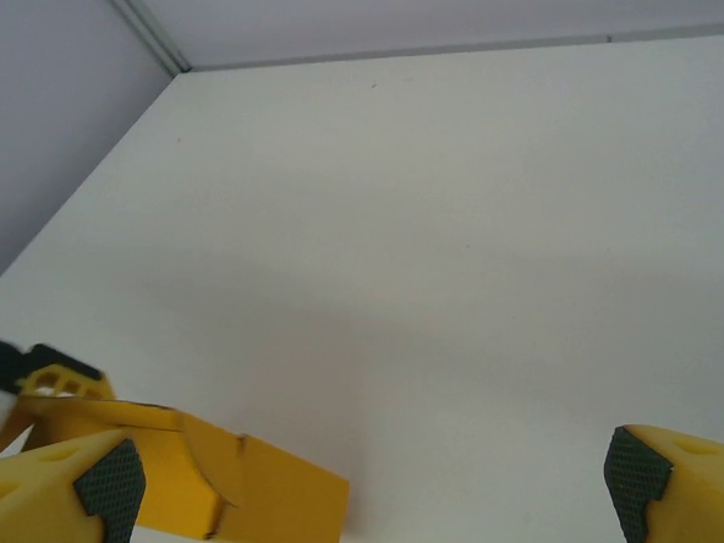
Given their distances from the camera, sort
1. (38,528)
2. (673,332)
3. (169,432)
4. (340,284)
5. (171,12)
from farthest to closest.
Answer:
1. (171,12)
2. (340,284)
3. (673,332)
4. (169,432)
5. (38,528)

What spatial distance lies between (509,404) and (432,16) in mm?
397

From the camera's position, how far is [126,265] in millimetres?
536

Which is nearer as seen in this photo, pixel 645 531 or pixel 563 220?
pixel 645 531

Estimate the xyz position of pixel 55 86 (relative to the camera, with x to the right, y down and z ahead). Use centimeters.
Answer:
(-42.5, -25.7, 66.4)

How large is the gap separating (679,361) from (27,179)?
2.540ft

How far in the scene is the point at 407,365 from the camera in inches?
13.01

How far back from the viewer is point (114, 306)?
0.504 m

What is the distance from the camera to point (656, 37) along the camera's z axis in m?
0.401

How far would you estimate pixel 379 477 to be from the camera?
29.6cm

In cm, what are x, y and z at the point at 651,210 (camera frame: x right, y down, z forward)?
(19.8, -4.1, 32.0)

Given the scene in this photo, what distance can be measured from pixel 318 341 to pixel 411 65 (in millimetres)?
339

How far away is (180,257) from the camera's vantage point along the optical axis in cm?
50.6

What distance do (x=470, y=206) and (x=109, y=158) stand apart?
0.575 m

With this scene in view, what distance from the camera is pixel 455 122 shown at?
1.477ft

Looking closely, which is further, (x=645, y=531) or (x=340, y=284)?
(x=340, y=284)

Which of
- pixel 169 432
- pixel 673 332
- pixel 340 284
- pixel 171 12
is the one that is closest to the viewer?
pixel 169 432

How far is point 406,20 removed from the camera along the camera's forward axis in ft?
1.659

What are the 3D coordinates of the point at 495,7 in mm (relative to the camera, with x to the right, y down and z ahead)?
(127, -250, 447)

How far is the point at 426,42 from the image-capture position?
0.518 metres

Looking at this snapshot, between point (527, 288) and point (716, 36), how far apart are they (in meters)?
0.272

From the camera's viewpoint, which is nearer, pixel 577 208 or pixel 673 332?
pixel 673 332

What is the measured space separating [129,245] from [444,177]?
0.375m
